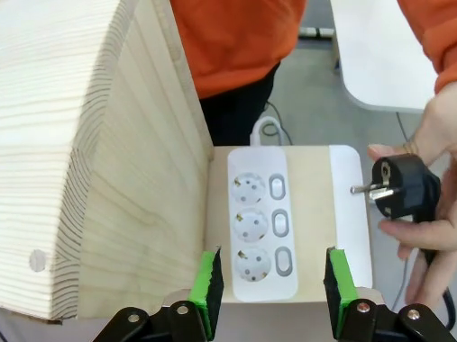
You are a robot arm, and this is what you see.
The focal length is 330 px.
**Longest side of the white power strip at (264, 274) — how long? Use centimeters.**
17.6 cm

**I'm wondering whether the white power strip at (264, 274) is less wide than 13 cm. Answer yes or no.**
yes

**the depth at the white power strip at (264, 274)? Use centimeters.**
33.3 cm

